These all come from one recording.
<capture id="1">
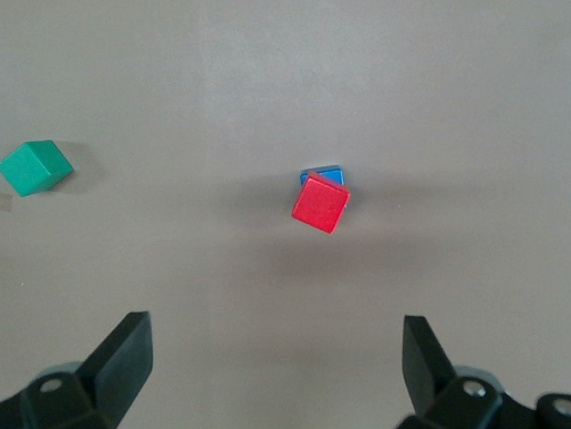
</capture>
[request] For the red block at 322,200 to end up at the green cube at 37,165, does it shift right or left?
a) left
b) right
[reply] a
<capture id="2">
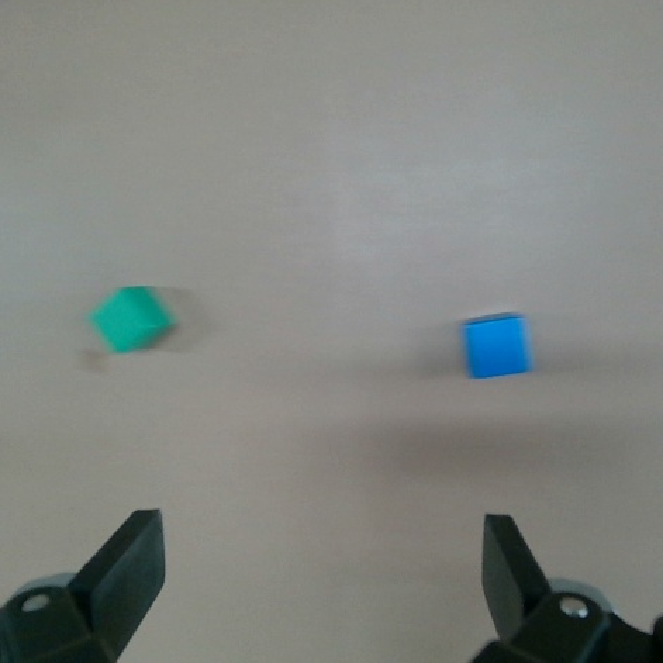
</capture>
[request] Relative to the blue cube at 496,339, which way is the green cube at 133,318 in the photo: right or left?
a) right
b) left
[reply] b
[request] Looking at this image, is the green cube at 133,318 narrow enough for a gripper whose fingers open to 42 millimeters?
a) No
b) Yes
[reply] a
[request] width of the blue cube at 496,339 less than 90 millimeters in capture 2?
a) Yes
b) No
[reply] a
